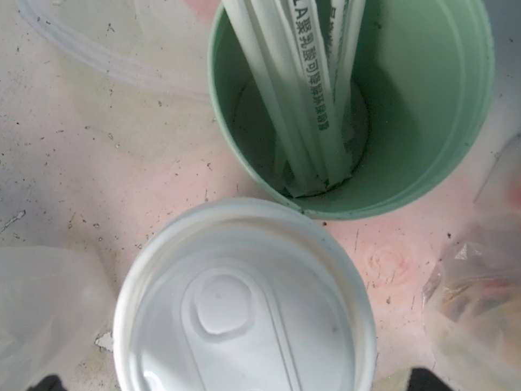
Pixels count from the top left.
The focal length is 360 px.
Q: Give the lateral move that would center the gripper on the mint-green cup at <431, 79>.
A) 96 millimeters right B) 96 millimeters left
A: A
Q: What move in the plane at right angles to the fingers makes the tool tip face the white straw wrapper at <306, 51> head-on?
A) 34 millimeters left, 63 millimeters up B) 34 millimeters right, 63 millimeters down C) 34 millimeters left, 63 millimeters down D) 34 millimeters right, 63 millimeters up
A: D
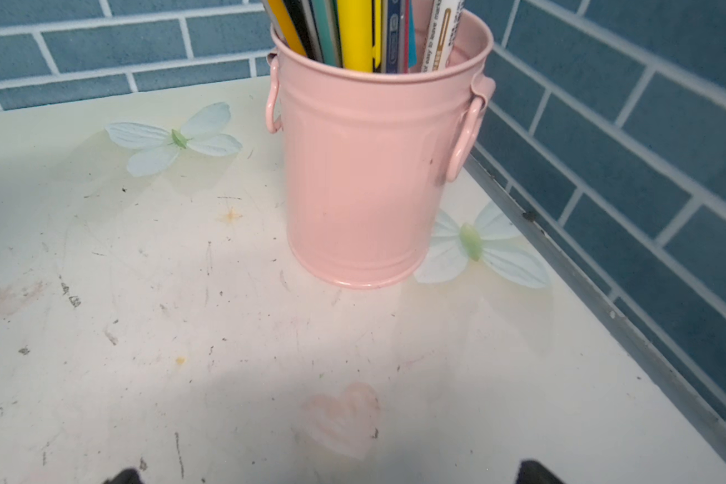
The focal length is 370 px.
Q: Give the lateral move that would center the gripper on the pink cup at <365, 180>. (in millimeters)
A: 19 millimeters right
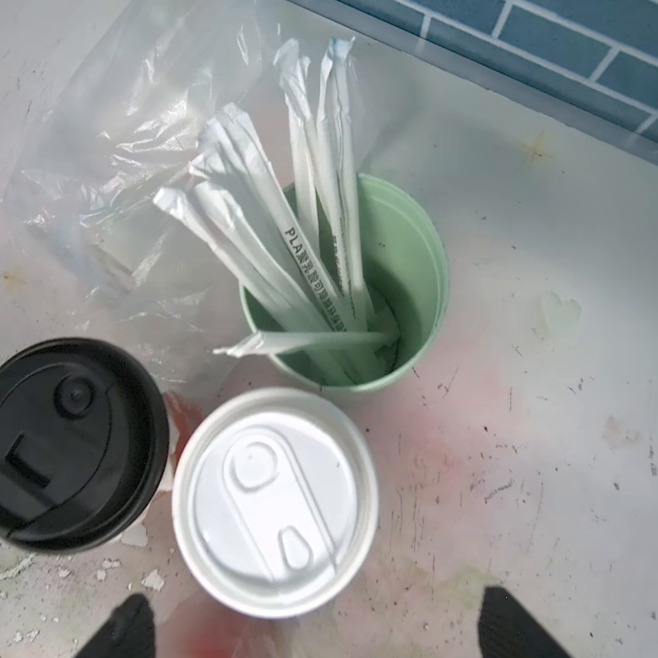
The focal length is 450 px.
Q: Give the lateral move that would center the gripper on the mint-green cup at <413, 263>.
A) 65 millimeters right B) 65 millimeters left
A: A
